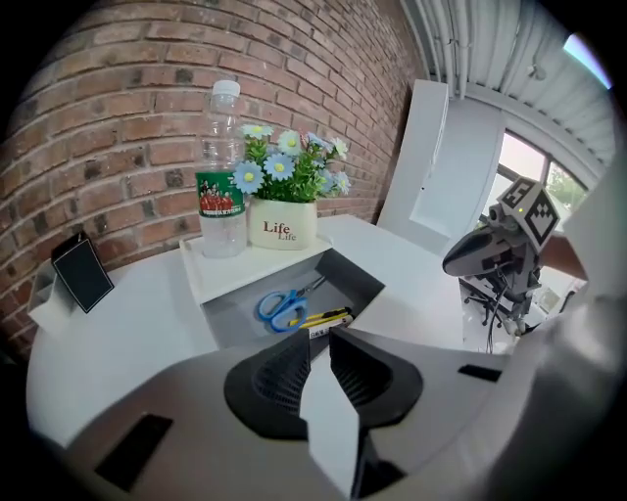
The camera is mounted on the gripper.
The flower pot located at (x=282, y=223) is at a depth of 8 in.
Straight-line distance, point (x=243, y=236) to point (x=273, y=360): 7 in.
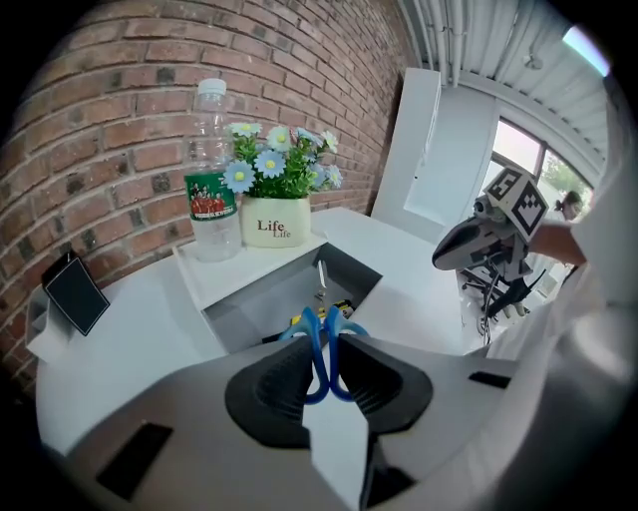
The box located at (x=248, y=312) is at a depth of 8 in.
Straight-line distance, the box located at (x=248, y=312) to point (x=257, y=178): 7 in.
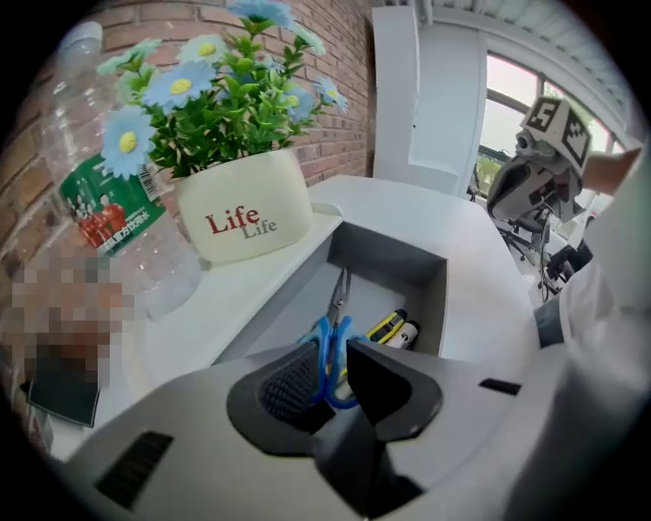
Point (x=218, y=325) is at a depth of 3 in.
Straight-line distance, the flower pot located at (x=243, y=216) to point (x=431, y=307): 7 in.
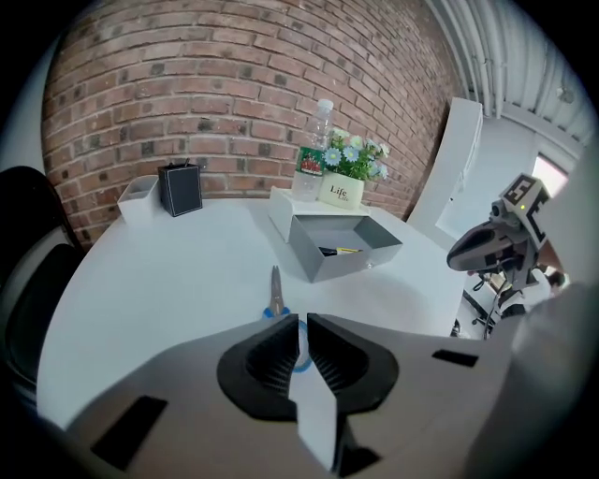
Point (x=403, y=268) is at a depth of 12 in.
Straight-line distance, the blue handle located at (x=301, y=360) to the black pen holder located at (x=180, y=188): 16 in.
